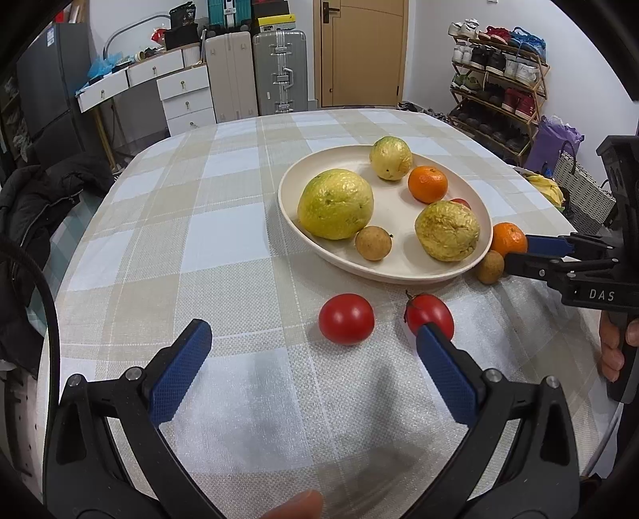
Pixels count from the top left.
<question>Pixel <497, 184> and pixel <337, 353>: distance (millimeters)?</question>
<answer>394 mm.</answer>
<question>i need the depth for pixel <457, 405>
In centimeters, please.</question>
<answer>6.3 cm.</answer>
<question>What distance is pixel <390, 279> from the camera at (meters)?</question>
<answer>0.169 m.</answer>
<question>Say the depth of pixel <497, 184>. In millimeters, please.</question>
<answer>327 mm.</answer>
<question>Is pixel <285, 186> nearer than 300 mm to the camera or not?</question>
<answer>Yes.</answer>
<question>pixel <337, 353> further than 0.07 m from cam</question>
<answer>Yes.</answer>
